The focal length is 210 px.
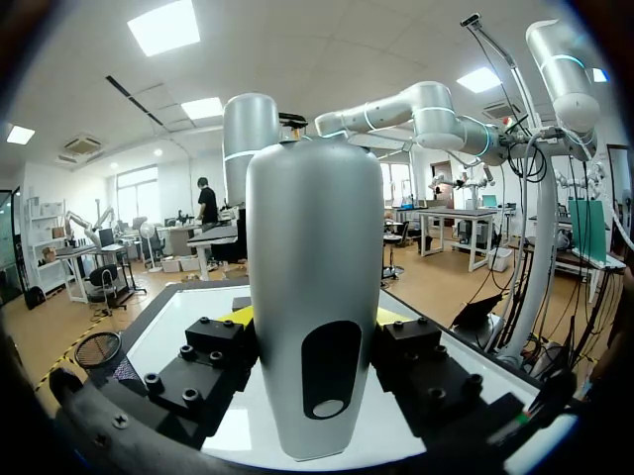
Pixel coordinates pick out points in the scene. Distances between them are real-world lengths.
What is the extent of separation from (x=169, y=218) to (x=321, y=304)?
5846mm

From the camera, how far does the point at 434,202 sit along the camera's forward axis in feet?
16.413

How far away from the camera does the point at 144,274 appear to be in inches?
114.58

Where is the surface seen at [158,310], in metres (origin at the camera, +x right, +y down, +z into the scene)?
(-0.421, 0.211, 0.412)

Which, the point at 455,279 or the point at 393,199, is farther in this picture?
the point at 393,199

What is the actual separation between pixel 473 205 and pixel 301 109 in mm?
3439

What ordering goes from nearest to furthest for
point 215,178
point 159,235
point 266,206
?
point 266,206 → point 159,235 → point 215,178

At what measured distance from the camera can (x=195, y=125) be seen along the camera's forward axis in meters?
2.985

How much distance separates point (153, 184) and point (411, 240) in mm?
6578

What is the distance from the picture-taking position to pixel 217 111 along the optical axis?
8.728ft

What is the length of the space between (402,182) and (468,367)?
18.533 ft

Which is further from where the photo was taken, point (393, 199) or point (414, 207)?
point (393, 199)

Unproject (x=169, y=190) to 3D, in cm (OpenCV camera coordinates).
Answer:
(-380.9, -107.1, 443.7)

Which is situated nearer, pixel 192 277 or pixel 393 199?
pixel 192 277

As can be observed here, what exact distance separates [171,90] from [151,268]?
329.0 cm

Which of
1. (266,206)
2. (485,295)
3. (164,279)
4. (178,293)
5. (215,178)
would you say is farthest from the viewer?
(215,178)

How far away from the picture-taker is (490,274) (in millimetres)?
1938

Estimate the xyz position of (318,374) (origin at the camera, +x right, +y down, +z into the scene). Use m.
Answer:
(0.001, 0.060, 0.072)

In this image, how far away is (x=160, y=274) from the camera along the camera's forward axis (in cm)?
299.2

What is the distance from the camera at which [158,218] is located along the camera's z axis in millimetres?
4406

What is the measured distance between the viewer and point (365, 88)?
8.330 ft

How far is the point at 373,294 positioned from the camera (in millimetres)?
80

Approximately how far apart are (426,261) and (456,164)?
3.853 meters
